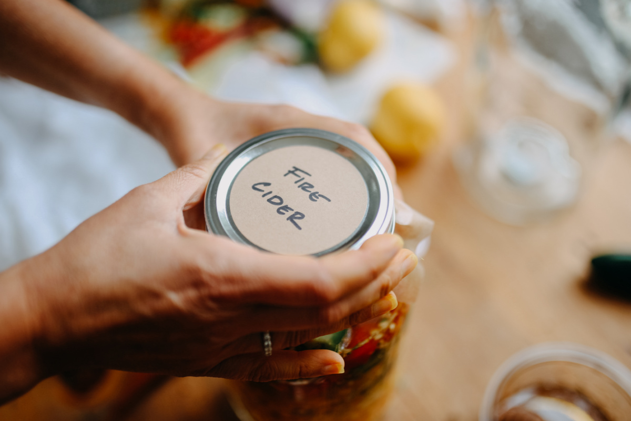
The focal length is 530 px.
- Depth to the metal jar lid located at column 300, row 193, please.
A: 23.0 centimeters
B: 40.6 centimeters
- A
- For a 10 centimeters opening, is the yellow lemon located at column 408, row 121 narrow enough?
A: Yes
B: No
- A
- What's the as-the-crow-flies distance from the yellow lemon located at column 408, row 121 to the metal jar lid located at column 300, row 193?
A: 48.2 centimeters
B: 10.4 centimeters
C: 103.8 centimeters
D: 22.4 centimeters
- D
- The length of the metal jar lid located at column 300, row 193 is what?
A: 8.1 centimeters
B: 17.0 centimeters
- A
